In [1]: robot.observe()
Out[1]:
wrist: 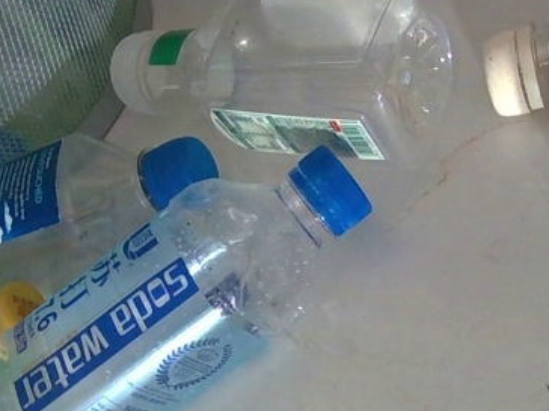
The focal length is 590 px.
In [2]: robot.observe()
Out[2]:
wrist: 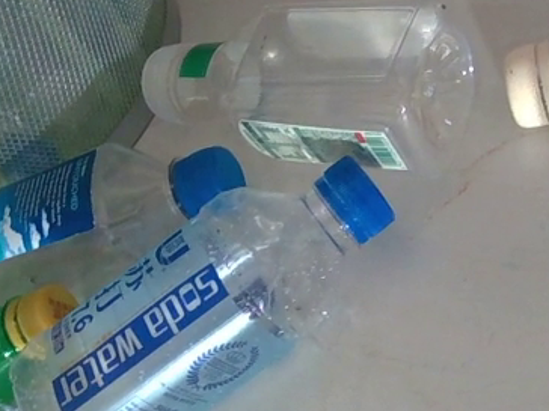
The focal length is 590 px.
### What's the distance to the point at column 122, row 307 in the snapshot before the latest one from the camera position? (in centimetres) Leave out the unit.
20.7

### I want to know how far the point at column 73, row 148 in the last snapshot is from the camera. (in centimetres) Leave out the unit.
32.5

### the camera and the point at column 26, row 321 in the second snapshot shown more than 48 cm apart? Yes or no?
no

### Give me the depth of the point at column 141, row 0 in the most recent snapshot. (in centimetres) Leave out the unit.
33.7

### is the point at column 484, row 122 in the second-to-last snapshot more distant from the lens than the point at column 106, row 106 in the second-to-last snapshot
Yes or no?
no

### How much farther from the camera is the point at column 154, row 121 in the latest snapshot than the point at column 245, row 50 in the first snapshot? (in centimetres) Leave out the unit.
10.0

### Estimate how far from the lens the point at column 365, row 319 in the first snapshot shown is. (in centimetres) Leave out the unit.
22.9

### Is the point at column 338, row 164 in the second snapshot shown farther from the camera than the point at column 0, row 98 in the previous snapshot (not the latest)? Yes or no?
no

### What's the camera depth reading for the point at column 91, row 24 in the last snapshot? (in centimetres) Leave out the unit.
29.6

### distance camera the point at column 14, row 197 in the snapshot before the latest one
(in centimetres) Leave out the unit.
25.9

